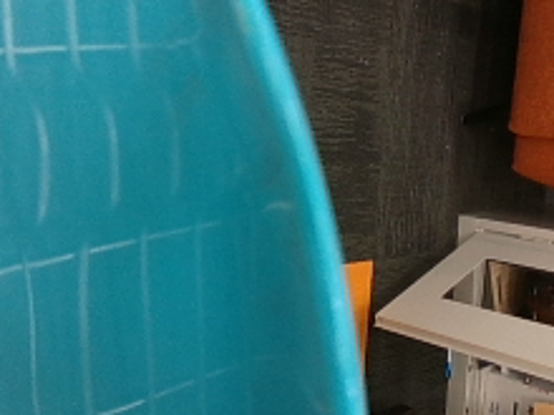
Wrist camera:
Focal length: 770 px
What's the camera's distance to point column 439, row 66? Report lengths in centimeters.
Answer:
From the lens, point column 439, row 66 is about 178 cm away.
Distance of point column 300, row 89 relative to point column 439, row 66? Report lengths in centimeters.
Answer:
Going straight from point column 439, row 66 to point column 300, row 89 covers 46 cm.
how far is it point column 300, row 71 to point column 492, row 280
Report lengths in centimeters.
Answer:
Straight-line distance, point column 300, row 71 to point column 492, row 280: 78 cm.
How far is point column 446, row 184 from me, looking through this camera? Report lengths in centimeters.
Answer:
Point column 446, row 184 sits 186 cm from the camera.
how much farther is point column 436, row 99 compared to point column 300, row 71
Report lengths in centimeters.
Answer:
The additional distance from the camera to point column 436, row 99, beyond point column 300, row 71, is 32 cm.
i need the depth for point column 351, row 270
Report lengths in centimeters.
Answer:
In this image, the depth of point column 351, row 270 is roughly 165 cm.
How far apart are point column 351, row 270 and point column 436, row 99 in real space, point to point? Report lengths in centimeters.
Answer:
The distance from point column 351, row 270 to point column 436, row 99 is 46 cm.
Say the depth of point column 492, row 280. Report lengths in centimeters.
Answer:
The camera is separated from point column 492, row 280 by 189 cm.
